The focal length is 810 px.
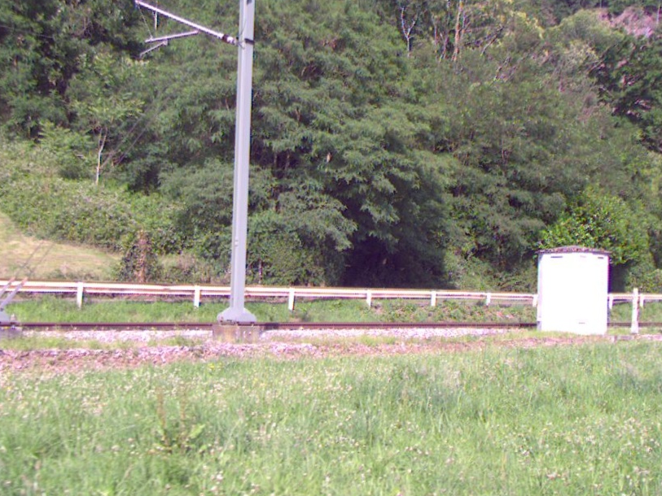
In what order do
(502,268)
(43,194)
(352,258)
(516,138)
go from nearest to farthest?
(43,194) → (352,258) → (516,138) → (502,268)

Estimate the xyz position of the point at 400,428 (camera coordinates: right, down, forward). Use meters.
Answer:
(0.62, 1.59, 7.39)

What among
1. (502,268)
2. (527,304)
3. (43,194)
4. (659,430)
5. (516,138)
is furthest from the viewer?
(502,268)

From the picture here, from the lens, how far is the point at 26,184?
36283mm

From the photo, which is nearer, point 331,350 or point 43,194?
point 331,350

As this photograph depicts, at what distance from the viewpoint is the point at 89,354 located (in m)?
12.0

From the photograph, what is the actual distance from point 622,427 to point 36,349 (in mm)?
7903

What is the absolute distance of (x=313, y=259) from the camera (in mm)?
33431

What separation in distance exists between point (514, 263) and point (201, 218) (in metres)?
20.3

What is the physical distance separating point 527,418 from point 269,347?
22.9 ft

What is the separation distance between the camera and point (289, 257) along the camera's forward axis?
32.2 m

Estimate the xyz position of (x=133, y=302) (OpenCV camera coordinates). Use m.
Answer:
(-5.68, 1.51, 22.79)

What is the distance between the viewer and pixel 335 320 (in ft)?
78.0

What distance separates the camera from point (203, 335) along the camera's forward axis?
48.0 ft

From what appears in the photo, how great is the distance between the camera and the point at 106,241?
33.3 m

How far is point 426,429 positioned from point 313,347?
327 inches

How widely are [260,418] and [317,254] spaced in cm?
2684

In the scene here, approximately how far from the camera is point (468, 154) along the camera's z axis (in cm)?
4537

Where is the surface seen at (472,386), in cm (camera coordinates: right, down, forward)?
(169, 162, 984)

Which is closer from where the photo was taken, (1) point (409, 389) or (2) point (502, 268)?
(1) point (409, 389)

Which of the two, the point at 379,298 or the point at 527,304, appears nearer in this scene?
the point at 379,298

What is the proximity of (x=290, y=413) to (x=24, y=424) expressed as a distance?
3002 mm

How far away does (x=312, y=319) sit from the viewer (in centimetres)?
2311
